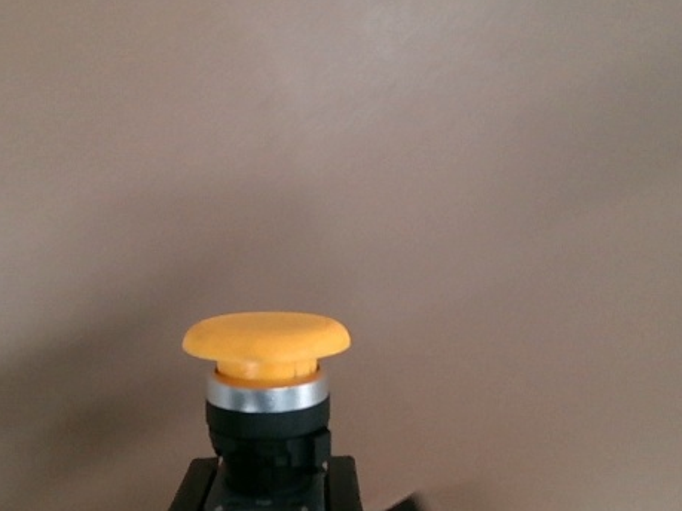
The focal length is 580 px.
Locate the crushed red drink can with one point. I can't tell, because I don't see any crushed red drink can.
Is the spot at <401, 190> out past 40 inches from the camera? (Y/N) N
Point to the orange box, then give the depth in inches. I don't see any orange box in this image.
